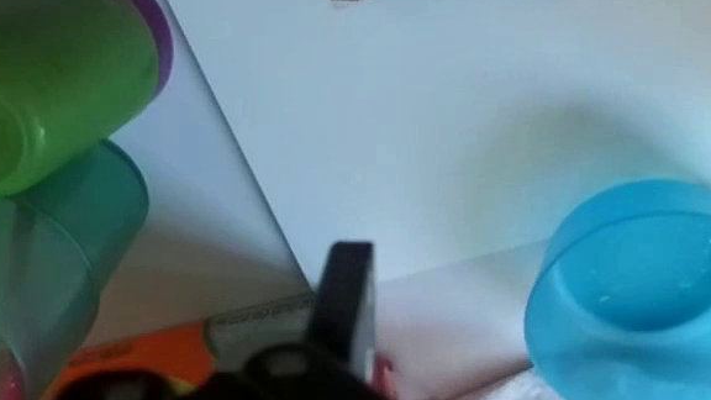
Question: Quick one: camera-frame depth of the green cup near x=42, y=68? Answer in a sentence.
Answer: In this image, the depth of the green cup near x=42, y=68 is roughly 33.7 centimetres.

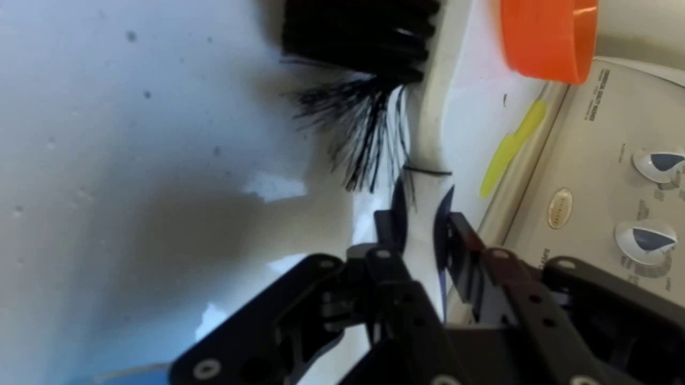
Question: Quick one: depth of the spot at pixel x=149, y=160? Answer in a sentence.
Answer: In this image, the depth of the spot at pixel x=149, y=160 is roughly 10.7 centimetres.

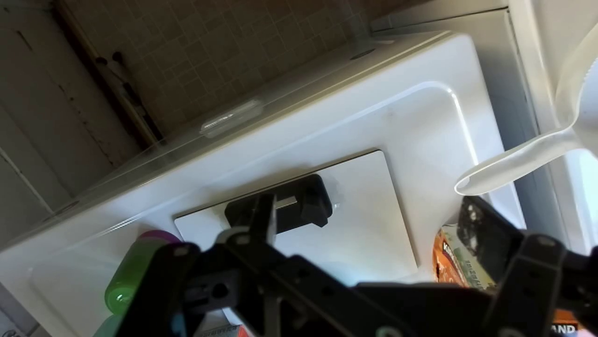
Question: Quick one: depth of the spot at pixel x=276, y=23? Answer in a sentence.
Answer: In this image, the depth of the spot at pixel x=276, y=23 is roughly 120.8 centimetres.

